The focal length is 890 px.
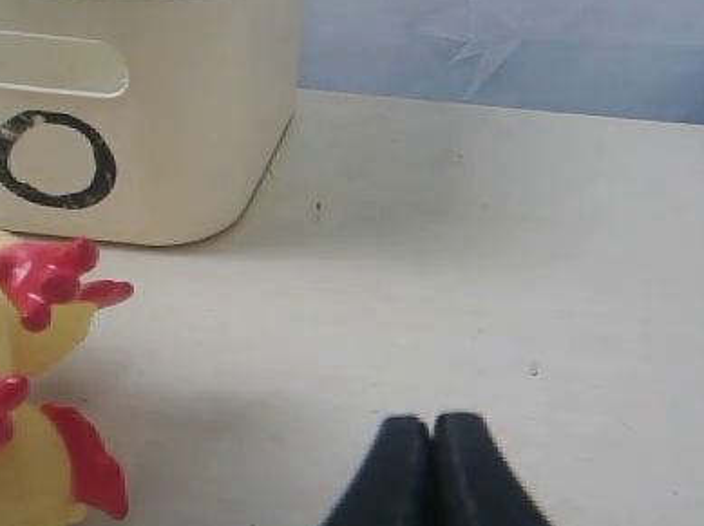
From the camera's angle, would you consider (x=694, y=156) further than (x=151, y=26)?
Yes

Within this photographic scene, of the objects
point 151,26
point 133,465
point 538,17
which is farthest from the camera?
point 538,17

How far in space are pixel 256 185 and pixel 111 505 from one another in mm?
265

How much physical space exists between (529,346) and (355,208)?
0.156m

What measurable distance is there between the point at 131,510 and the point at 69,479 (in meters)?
0.045

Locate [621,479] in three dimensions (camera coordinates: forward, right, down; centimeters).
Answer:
(36.7, 11.2, 9.0)

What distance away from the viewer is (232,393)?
16.04 inches

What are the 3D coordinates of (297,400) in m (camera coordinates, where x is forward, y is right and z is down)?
(0.404, -0.024, 0.061)

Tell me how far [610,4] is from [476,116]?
17.9 cm

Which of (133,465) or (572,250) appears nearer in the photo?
(133,465)

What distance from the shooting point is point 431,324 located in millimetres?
452

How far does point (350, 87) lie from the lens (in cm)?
82.8

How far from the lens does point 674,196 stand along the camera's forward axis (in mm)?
569

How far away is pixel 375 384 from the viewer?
1.355 ft

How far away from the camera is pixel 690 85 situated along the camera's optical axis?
2.483ft

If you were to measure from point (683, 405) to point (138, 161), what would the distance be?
290 mm

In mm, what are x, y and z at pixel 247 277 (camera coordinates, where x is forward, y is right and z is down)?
(483, -56, 8)

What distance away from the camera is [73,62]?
0.450 meters

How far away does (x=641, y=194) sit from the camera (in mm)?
570

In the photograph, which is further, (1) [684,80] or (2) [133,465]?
(1) [684,80]

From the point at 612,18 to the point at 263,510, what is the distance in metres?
0.554

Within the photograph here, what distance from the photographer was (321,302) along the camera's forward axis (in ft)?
1.524

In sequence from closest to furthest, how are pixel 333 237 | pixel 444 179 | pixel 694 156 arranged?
pixel 333 237 → pixel 444 179 → pixel 694 156
